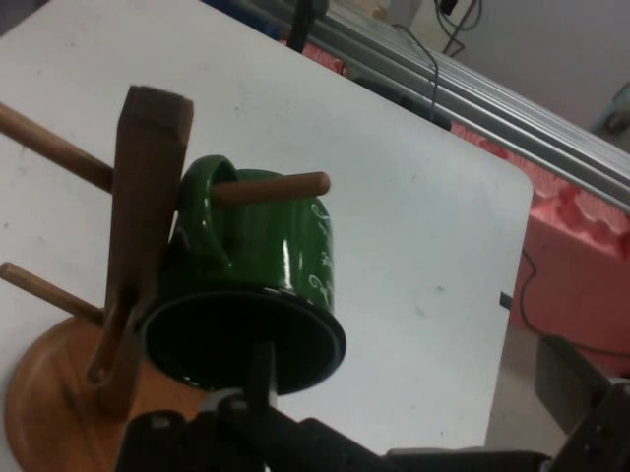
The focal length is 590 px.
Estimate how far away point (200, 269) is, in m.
0.24
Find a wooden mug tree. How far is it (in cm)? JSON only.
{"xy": [77, 369], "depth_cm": 45.4}
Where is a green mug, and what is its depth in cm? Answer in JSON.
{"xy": [246, 277], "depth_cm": 24.1}
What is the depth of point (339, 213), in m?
0.63
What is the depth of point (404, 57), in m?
0.92
